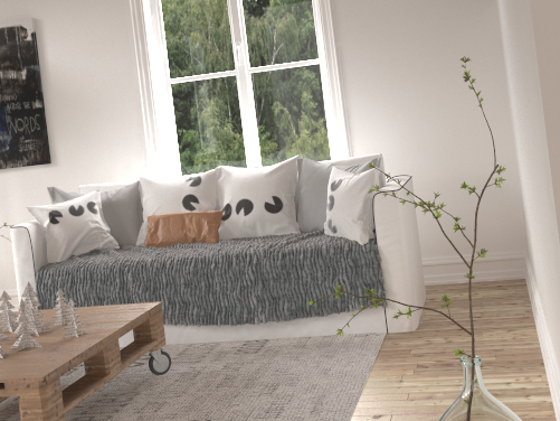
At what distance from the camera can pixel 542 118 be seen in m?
2.29

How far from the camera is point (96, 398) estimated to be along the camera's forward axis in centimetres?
394

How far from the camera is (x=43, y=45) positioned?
19.6ft

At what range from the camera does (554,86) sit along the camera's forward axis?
2.21 m

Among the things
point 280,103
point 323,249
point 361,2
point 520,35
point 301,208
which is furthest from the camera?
point 280,103

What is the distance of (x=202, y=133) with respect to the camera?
605 cm

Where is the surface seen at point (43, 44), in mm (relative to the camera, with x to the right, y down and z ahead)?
(-1463, -1022, 5977)

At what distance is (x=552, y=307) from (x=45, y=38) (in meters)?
3.92

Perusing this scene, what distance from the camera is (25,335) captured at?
3557mm

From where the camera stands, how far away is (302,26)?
231 inches

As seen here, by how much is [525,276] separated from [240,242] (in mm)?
1652

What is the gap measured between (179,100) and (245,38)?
561 mm

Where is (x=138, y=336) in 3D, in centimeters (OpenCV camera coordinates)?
(-59, 52, 412)

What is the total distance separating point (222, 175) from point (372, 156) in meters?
0.78

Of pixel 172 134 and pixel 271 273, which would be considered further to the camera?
pixel 172 134

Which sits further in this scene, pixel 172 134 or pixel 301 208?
pixel 172 134

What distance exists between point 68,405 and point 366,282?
5.59ft

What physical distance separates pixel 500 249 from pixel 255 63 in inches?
69.5

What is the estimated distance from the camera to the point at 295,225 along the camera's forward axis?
5019 millimetres

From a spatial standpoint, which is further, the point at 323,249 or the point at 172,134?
the point at 172,134

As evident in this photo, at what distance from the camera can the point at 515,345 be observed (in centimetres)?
413

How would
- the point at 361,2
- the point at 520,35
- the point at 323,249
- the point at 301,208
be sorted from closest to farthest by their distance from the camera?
1. the point at 520,35
2. the point at 323,249
3. the point at 301,208
4. the point at 361,2

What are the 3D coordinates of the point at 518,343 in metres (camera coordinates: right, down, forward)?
(0.95, 0.53, 4.16)
